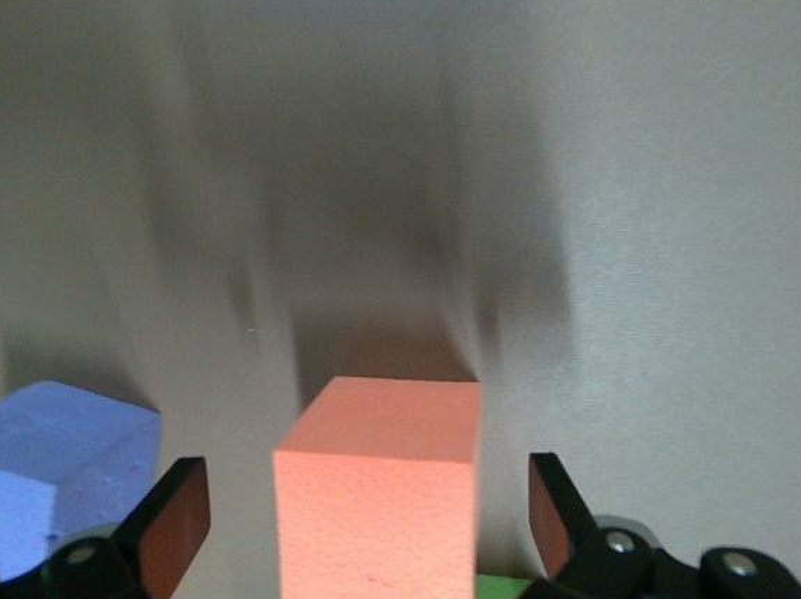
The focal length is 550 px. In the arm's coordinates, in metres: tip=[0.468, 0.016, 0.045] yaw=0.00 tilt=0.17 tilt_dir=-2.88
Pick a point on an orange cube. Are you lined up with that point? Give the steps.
Orange cube: pixel (373, 499)
Spot straight below the gripper: (369, 461)
Error right in the image ≈ 0.002 m
Error up in the image ≈ -0.009 m
Image right, in the arm's axes = (cos(yaw), sin(yaw)) = (cos(0.00), sin(0.00)) = (1.000, 0.000)
Image up, in the arm's axes = (-sin(yaw), cos(yaw)) = (0.000, 1.000)
Move = error right · image right + error up · image up = 0.002 · (1.000, 0.000) + (-0.009) · (0.000, 1.000) = (0.002, -0.009) m
Goal = tip + move = (0.468, 0.016) + (0.002, -0.009) = (0.470, 0.007) m
Length of the move = √(0.002² + (-0.009)²) = 0.009 m
Lined up (within 0.02 m)? 0.009 < 0.02, so yes
